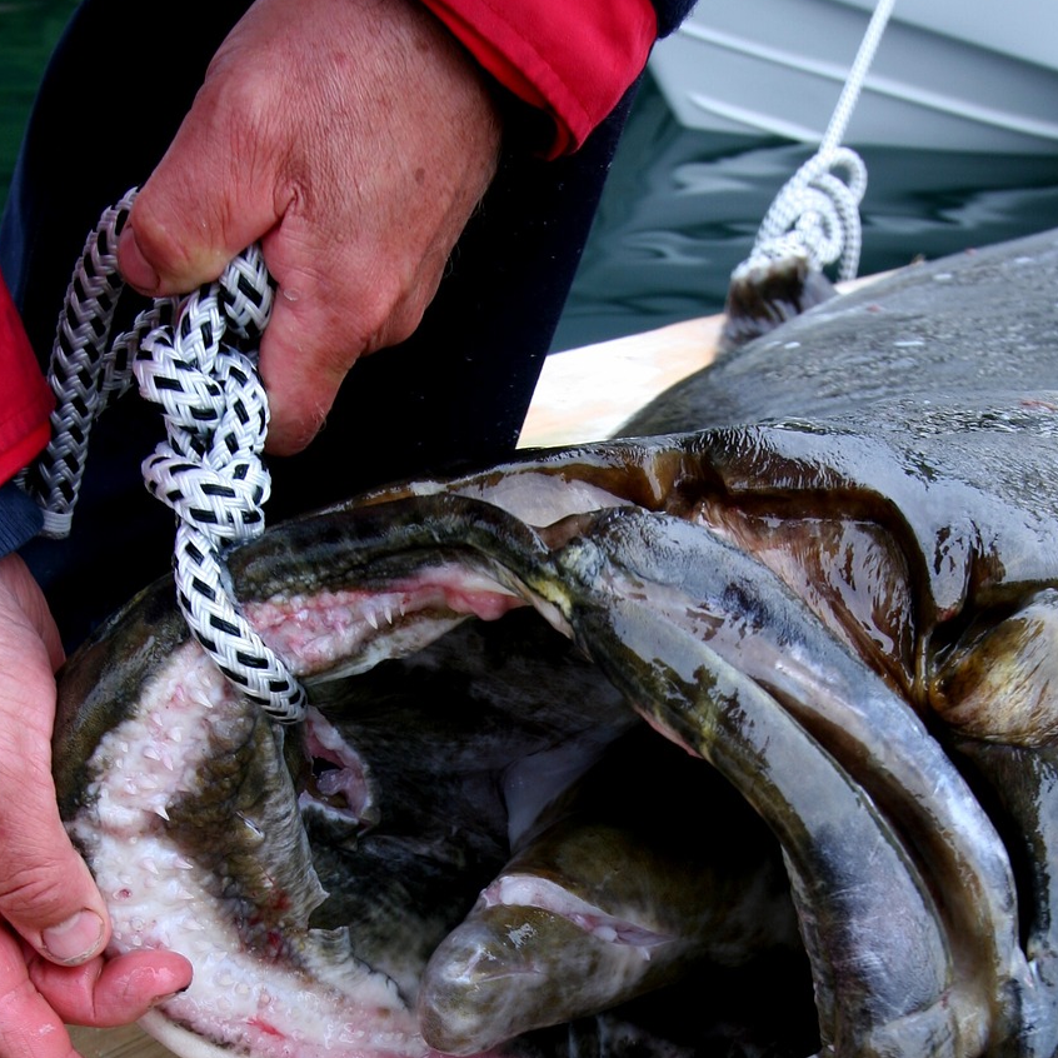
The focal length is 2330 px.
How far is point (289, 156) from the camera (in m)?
0.64
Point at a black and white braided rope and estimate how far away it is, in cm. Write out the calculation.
Pixel: (191, 445)
Opposite edges: (110, 210), (274, 714)
Size in pixels = sqrt((274 - 110)^2 + (714 - 210)^2) = 530 px
True size: about 15.0 cm
Depth = focal length * true size / size in pixels = 2330 * 15.0 / 530 = 65.9 cm
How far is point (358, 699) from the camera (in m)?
0.77
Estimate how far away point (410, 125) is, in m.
0.67
